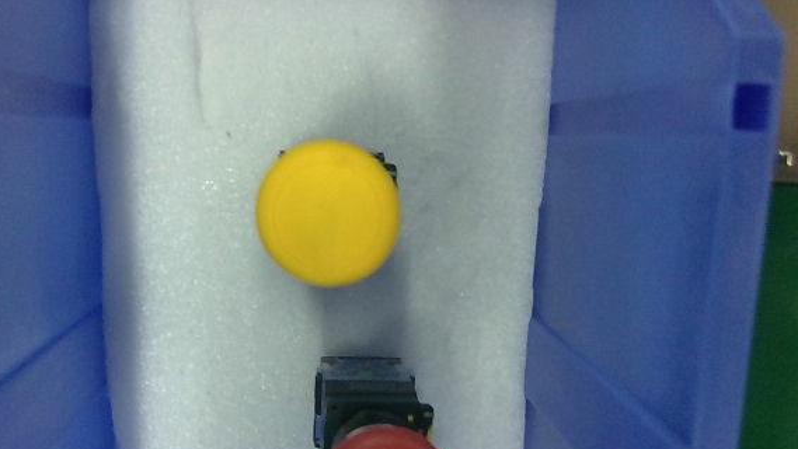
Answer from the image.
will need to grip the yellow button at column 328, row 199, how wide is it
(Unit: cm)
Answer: 3.9 cm
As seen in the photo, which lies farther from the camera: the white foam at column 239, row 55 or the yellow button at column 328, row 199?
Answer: the white foam
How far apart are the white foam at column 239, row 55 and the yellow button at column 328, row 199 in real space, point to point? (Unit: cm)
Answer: 10.3 cm
